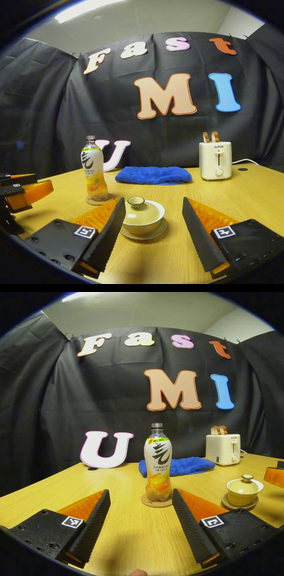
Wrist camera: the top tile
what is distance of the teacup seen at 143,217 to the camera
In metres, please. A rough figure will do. About 0.17 m.
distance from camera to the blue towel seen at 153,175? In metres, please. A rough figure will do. About 0.53 m.
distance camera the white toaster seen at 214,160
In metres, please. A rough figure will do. About 0.42 m.
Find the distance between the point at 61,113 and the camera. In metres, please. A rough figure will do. About 1.03 m.
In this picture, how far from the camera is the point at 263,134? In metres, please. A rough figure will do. About 0.49 m.
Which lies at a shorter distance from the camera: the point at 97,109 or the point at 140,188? The point at 140,188.
